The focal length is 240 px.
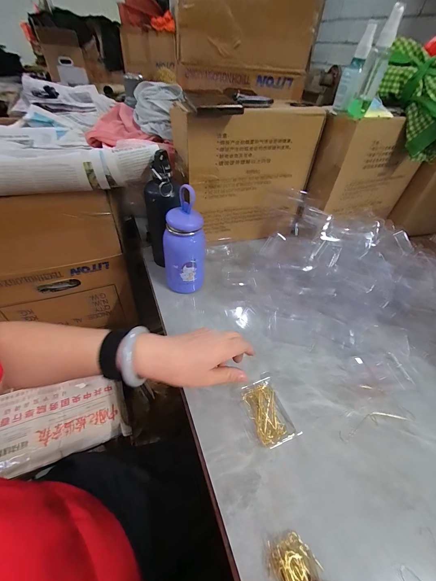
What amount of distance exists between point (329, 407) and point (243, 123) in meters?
0.488

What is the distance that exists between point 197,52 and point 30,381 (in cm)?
81.9

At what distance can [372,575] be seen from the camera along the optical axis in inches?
9.10

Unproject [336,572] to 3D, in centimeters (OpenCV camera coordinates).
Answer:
(11.3, 27.0, 23.2)

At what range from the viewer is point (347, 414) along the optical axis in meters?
0.337

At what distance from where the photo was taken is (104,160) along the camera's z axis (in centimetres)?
40.3

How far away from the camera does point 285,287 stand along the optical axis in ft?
1.583

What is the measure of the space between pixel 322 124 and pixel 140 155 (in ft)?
1.187

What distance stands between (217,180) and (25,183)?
335 mm

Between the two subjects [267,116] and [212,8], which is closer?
[267,116]

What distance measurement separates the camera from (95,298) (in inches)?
25.29

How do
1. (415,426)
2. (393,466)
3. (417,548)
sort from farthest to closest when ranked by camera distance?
1. (415,426)
2. (393,466)
3. (417,548)

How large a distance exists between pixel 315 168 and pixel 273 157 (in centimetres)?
11.8

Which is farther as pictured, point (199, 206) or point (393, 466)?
point (199, 206)

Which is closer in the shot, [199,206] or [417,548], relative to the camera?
[417,548]

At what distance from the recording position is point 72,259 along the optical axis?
21.30 inches

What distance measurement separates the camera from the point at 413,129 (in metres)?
0.484

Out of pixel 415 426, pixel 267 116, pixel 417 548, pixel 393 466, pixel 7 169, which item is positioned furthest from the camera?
pixel 267 116

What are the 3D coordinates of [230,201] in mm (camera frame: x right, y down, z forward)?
(27, -199, 542)

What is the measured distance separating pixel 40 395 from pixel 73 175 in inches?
20.26

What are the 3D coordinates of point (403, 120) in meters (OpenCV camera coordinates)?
(0.364, -0.333, 0.478)

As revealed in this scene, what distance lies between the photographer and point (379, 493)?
0.273 metres

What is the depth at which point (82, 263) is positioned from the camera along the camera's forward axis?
0.556 meters
